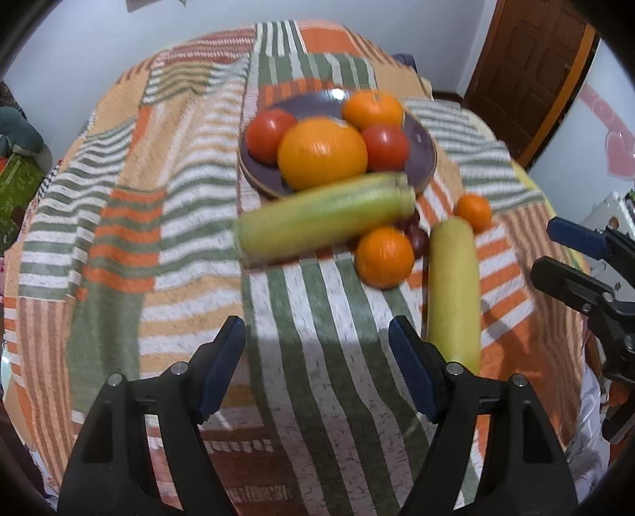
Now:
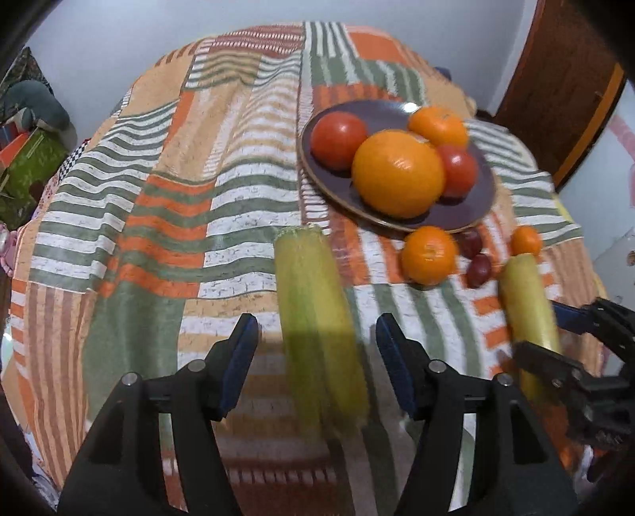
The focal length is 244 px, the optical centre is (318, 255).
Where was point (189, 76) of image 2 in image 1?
[146, 91]
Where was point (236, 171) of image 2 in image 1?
[183, 177]
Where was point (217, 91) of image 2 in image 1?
[171, 103]
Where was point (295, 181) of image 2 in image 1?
[233, 179]
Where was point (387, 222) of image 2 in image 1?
hidden
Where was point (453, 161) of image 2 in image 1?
[384, 140]
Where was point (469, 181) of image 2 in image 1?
[400, 157]
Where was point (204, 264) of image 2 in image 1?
[160, 261]
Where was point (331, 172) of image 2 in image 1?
[265, 165]
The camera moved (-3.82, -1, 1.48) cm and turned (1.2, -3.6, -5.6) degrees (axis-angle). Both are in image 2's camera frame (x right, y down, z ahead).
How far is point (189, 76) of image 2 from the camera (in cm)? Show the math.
In image 1: (146, 91)
Lens distortion: too large to triangulate
Depth by eye ≈ 28.2 cm
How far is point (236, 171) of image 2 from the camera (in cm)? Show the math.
In image 1: (183, 177)
Lens distortion: too large to triangulate
Depth by eye ≈ 19.8 cm
